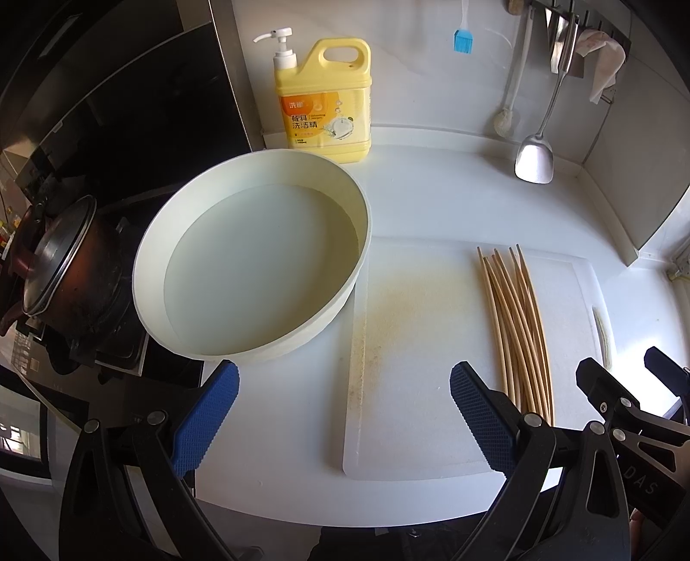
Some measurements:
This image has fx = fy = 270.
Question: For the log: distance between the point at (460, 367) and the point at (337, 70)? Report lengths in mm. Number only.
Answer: 374

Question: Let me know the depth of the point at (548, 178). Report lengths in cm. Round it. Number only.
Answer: 37

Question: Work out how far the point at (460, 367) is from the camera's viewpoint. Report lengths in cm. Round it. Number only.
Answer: 10

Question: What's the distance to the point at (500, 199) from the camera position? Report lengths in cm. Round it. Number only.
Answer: 37

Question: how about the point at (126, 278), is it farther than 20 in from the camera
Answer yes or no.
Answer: No

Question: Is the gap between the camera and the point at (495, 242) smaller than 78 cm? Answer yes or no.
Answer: Yes

